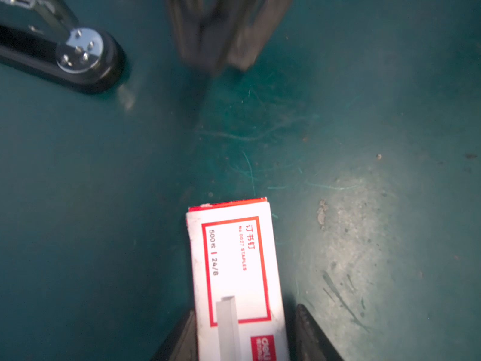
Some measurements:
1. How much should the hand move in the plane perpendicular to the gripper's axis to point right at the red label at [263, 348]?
right by 0.008 metres / down by 0.004 metres
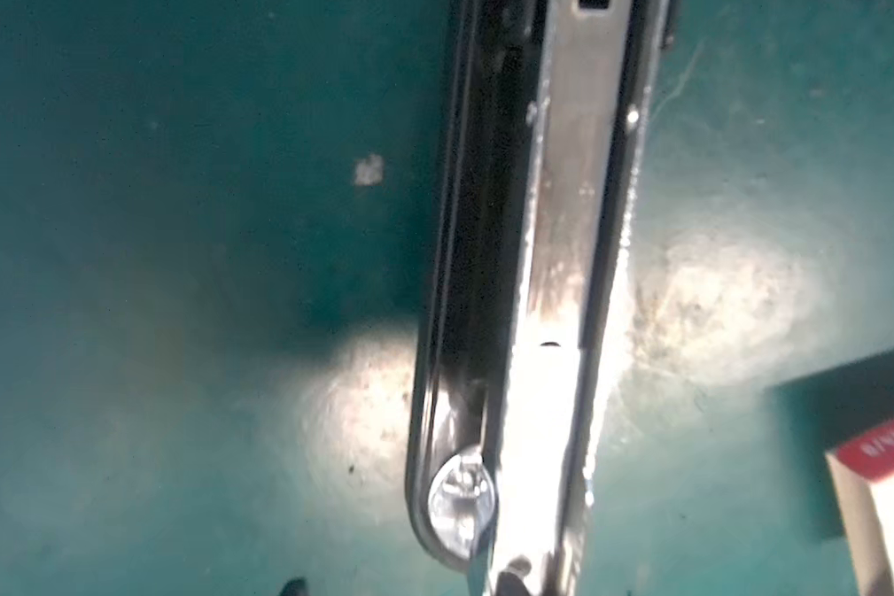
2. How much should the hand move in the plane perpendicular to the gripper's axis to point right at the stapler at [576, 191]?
right by 0.028 metres / up by 0.053 metres
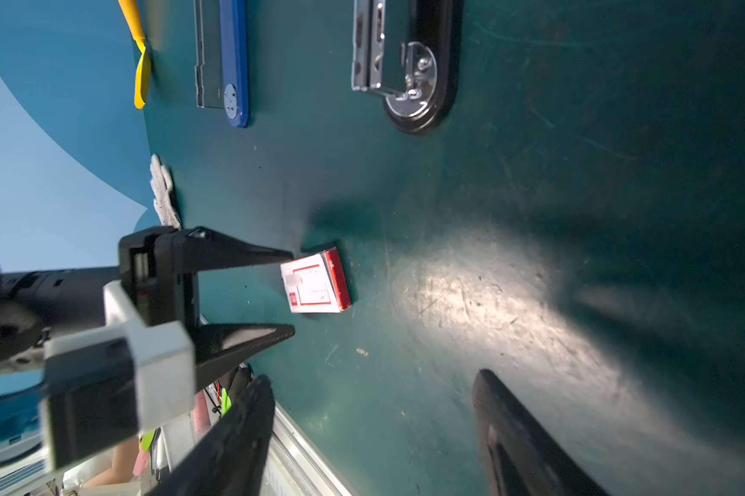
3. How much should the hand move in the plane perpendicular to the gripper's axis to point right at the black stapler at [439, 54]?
right by 0.031 metres / up by 0.092 metres
